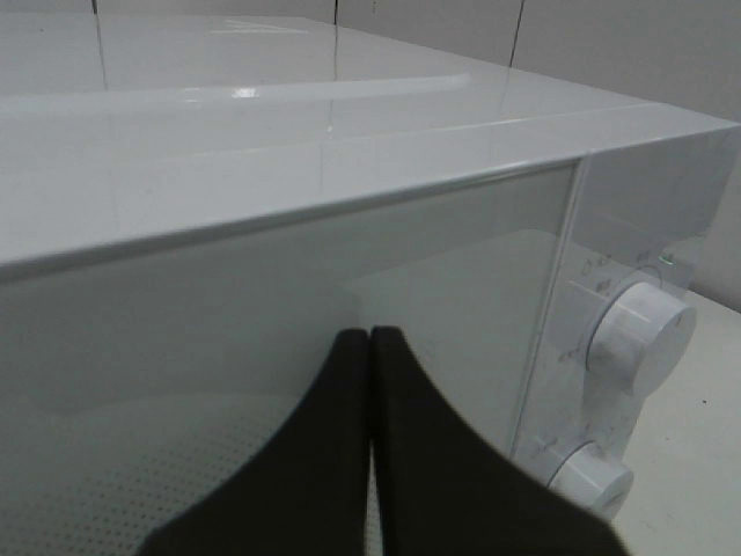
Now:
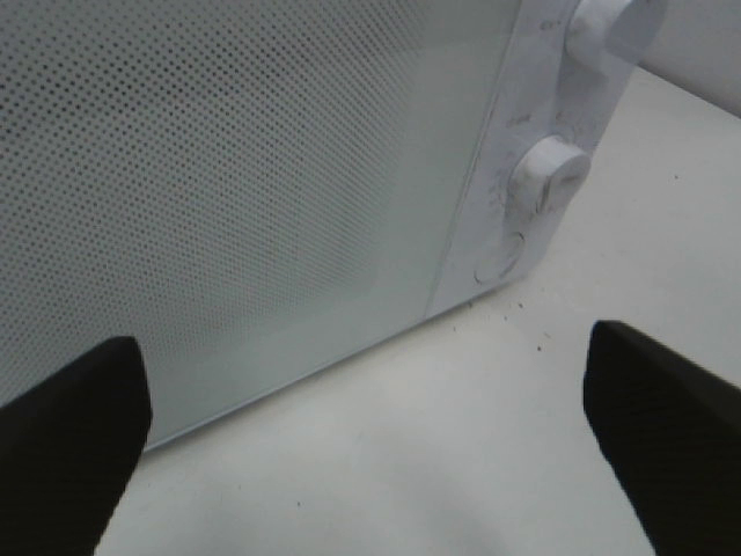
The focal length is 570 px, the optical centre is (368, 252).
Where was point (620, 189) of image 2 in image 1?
[678, 438]
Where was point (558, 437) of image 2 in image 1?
out of view
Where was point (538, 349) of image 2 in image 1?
out of view
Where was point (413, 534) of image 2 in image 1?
out of view
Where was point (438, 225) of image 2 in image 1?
out of view
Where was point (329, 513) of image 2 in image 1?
out of view
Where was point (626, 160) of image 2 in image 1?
[676, 396]
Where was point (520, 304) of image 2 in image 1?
out of view
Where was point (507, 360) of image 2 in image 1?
out of view
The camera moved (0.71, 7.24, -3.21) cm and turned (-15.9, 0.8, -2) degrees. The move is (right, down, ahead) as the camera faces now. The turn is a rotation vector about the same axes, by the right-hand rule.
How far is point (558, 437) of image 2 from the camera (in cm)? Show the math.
In image 1: out of view, so can't triangulate
Estimated depth ≈ 29.0 cm
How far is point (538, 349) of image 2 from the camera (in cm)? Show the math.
In image 1: out of view, so can't triangulate
Estimated depth ≈ 33.1 cm
